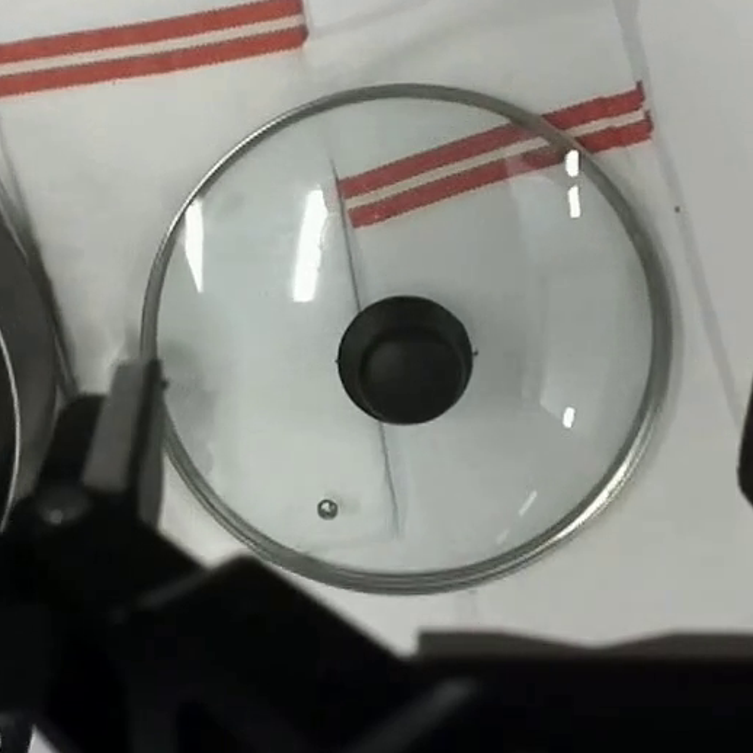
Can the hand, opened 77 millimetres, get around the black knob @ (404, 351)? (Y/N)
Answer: Y
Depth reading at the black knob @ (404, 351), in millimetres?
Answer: 466 millimetres
